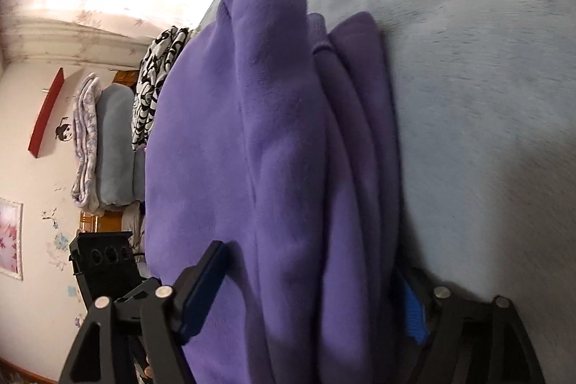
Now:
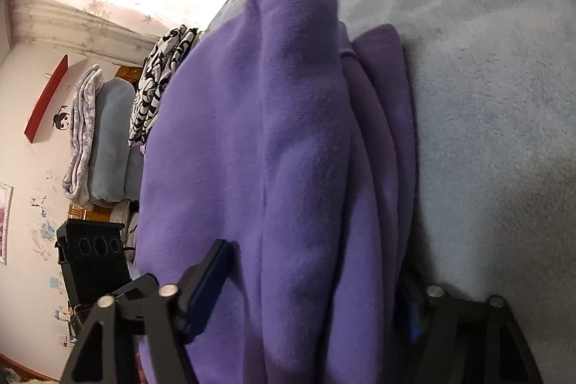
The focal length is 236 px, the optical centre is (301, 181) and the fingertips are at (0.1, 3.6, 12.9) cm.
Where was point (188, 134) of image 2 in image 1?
[180, 138]
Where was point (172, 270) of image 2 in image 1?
[174, 269]
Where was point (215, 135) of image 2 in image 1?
[203, 138]
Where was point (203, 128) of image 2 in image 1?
[193, 132]
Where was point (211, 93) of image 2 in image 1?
[197, 98]
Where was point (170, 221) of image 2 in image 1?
[171, 222]
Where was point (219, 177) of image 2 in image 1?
[209, 176]
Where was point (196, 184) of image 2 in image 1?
[190, 185]
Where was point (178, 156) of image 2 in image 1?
[173, 159]
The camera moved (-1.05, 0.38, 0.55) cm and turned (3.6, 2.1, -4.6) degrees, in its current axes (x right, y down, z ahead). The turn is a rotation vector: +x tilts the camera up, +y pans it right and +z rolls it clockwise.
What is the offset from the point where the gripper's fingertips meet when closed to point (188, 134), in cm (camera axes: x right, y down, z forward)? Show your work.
In image 1: (180, 138)
Lens distortion: large, but it mostly cancels out here
Without the rotation = (180, 138) rotated by (-3.6, -2.1, 4.6) degrees = (174, 143)
Parallax in x = 174 - 188 = -14 px
Pixels from centre = 174 - 301 = -127 px
Depth = (focal length * move right - pixels from centre * move ahead) / parallax = (236 * (-1.05) - (-127) * 0.55) / (-14) = (-247.8 - (-69.85)) / (-14) = -177.95 / (-14) = 12.7 cm
Right of the camera: about -6.7 cm
Down from the camera: about -2.8 cm
Offset = (right, down, depth) - fingertips = (-6.7, -2.8, 12.7) - (0.1, 3.6, 12.9) = (-6.8, -6.4, -0.2) cm
Between the fingers? no
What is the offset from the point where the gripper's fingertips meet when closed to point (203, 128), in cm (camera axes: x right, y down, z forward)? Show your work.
In image 1: (193, 132)
Lens distortion: small
Without the rotation = (193, 132) rotated by (-3.6, -2.1, 4.6) degrees = (188, 138)
Parallax in x = 188 - 203 = -15 px
Pixels from centre = 188 - 301 = -113 px
Depth = (focal length * move right - pixels from centre * move ahead) / parallax = (236 * (-1.05) - (-113) * 0.55) / (-15) = (-247.8 - (-62.15)) / (-15) = -185.65 / (-15) = 12.4 cm
Right of the camera: about -5.6 cm
Down from the camera: about -3.0 cm
Offset = (right, down, depth) - fingertips = (-5.6, -3.0, 12.4) - (0.1, 3.6, 12.9) = (-5.7, -6.6, -0.5) cm
Between the fingers? no
